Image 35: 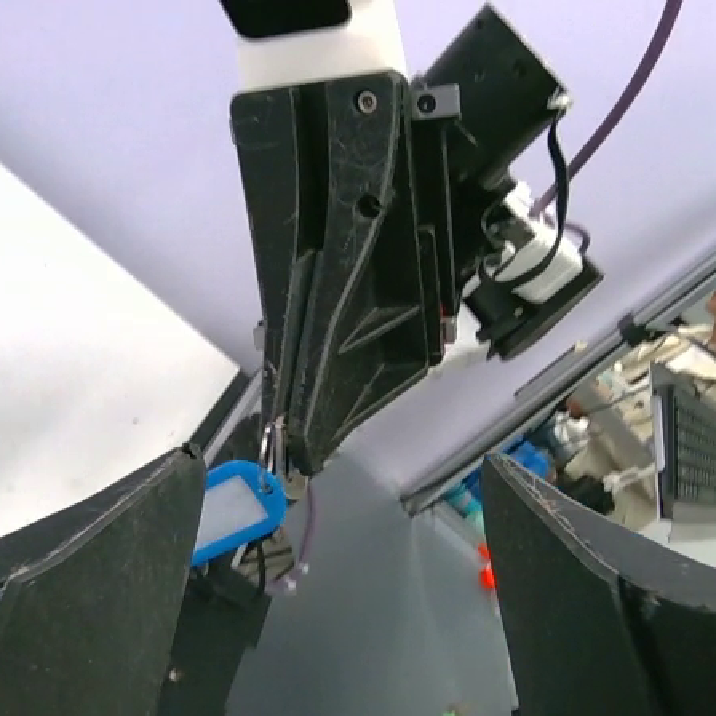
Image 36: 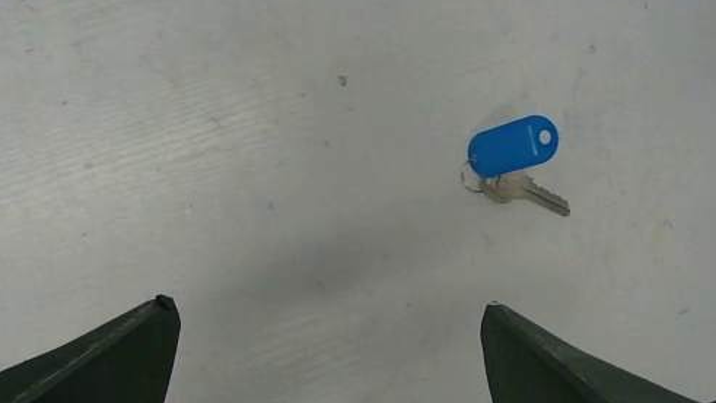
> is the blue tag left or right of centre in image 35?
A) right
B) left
B
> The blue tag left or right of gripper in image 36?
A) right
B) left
A
